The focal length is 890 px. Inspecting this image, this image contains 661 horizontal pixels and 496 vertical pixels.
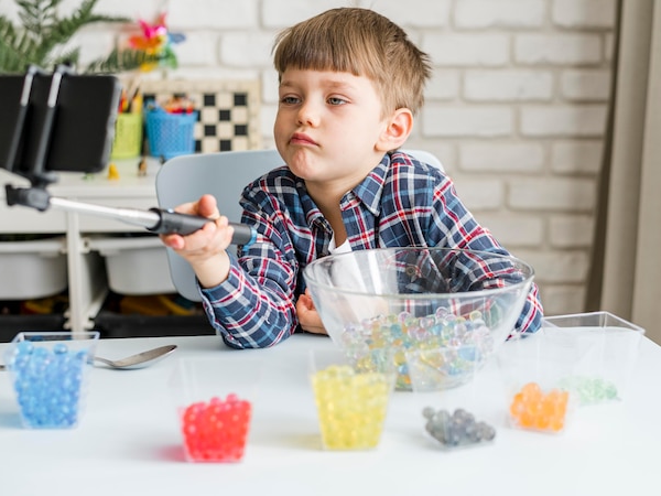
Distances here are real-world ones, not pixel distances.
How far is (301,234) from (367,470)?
2.02ft

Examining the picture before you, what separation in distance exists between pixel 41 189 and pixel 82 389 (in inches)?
9.6

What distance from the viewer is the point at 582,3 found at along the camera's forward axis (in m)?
2.31

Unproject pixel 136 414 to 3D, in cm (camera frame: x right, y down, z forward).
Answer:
(-19, 16, 86)

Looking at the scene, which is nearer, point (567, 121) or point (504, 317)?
point (504, 317)

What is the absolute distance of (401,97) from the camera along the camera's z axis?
4.51 feet

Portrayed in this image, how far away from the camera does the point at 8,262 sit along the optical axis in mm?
2051

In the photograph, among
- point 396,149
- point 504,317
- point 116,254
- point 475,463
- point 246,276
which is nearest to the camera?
point 475,463

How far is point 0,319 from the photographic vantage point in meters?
2.08

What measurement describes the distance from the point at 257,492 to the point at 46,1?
1.85 meters

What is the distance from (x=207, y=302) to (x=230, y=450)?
0.34 metres

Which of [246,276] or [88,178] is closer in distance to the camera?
[246,276]

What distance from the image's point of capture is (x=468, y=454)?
0.77 m

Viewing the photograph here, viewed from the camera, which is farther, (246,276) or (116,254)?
(116,254)

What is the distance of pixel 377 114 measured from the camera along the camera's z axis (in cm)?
132

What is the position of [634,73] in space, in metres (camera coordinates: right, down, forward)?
(0.73, -0.42, 2.16)

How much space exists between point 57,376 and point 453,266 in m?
0.50

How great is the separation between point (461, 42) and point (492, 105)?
0.61 feet

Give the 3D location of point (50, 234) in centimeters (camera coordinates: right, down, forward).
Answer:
(-68, -3, 216)

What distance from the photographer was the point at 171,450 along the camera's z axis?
0.78m

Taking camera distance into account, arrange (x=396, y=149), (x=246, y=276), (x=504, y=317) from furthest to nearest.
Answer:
(x=396, y=149), (x=246, y=276), (x=504, y=317)

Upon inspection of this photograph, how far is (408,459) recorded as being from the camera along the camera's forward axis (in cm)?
76

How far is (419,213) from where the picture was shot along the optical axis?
129cm
